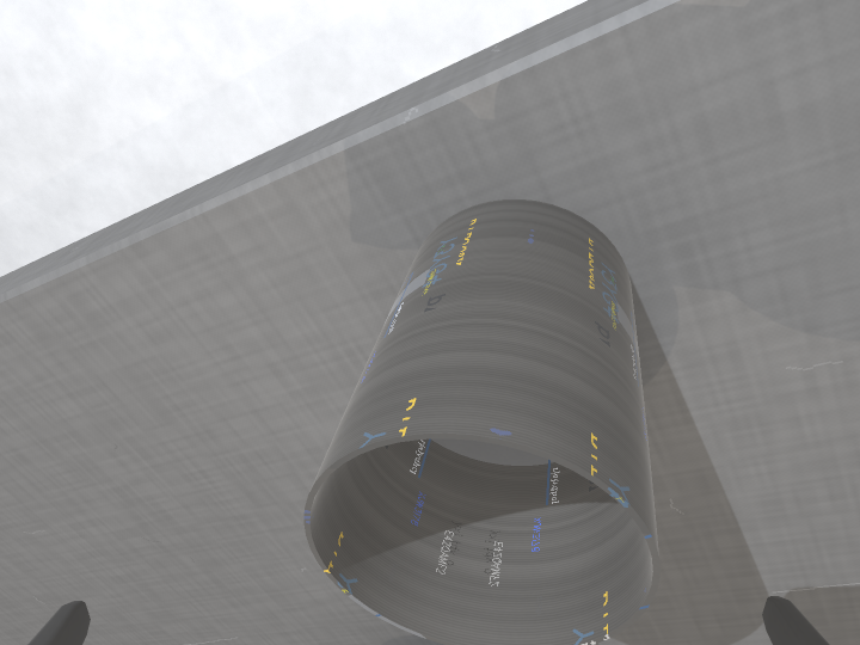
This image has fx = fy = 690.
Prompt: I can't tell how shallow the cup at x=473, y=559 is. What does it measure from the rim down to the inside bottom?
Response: 7 centimeters.

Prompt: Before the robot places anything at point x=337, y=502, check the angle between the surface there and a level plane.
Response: 89°.

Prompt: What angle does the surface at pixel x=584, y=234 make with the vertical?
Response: 2°.

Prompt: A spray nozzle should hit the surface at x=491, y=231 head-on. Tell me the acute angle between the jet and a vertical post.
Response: 89°.

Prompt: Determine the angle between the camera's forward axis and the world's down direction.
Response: 39°.

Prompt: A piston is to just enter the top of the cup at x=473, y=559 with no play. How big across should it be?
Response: 6 centimeters.

